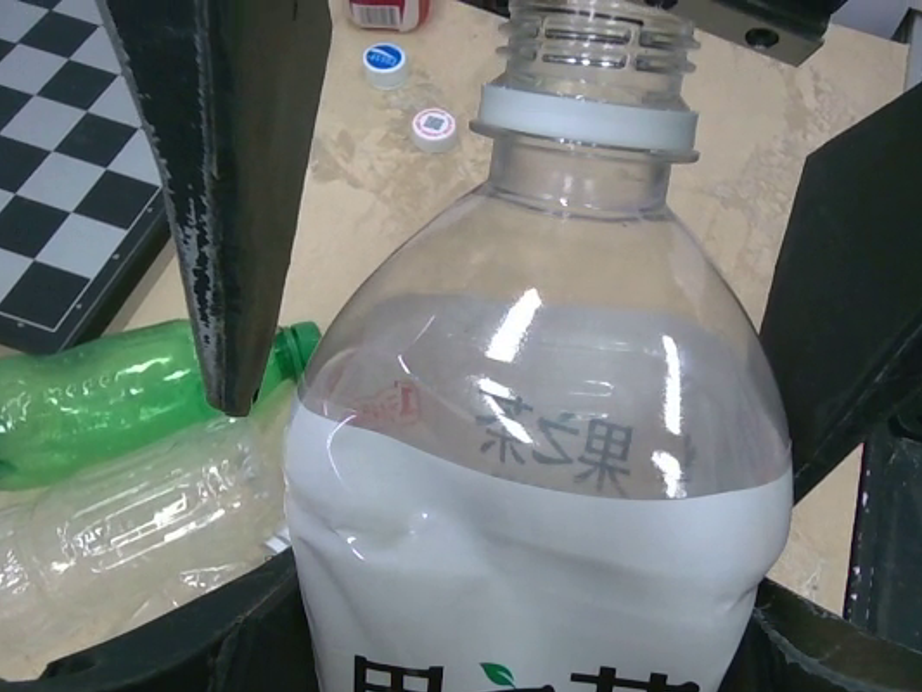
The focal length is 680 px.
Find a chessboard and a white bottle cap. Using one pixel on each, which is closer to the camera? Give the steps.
Chessboard: at (76, 220), depth ≈ 38.2 cm
White bottle cap: at (384, 59), depth ≈ 46.5 cm
Depths: 38.2 < 46.5
Closer: chessboard
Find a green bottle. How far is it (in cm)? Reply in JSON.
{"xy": [68, 410], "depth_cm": 30.1}
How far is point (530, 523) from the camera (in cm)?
8.0
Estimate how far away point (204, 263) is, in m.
0.087
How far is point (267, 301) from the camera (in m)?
0.106
